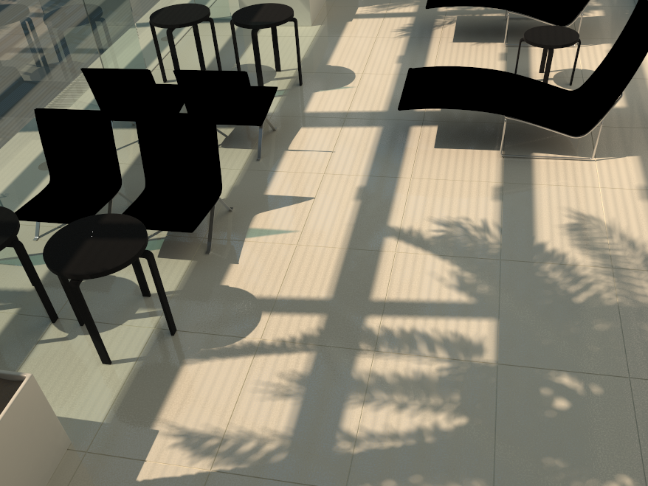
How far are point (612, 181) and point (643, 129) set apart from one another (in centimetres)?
106

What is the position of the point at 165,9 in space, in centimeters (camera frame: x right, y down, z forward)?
(-181, -261, 793)

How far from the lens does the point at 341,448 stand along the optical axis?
12.3ft

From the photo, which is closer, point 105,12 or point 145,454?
point 145,454

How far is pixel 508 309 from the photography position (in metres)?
4.65

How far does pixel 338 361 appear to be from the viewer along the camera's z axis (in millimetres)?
4327

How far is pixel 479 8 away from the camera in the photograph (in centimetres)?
959

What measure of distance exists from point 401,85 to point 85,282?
4344 millimetres

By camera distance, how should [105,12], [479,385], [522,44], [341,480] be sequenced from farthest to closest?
[522,44] → [105,12] → [479,385] → [341,480]

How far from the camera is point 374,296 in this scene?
191 inches

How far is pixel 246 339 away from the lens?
14.9 feet

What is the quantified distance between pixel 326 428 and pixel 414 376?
2.34ft

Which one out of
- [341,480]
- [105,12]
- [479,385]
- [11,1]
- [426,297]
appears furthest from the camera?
[105,12]

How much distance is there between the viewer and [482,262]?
5112 mm

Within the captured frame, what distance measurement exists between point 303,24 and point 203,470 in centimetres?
724

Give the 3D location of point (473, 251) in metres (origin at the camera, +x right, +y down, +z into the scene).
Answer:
(1.19, 0.08, 5.22)

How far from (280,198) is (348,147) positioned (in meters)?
1.07

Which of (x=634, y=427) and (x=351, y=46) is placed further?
(x=351, y=46)

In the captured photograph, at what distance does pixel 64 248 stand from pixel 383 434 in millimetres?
2394

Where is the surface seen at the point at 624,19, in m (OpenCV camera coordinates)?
(3.82, -2.78, 8.92)

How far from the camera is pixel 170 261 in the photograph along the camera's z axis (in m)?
5.37

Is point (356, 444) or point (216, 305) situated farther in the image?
point (216, 305)

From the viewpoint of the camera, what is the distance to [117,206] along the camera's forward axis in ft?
20.0
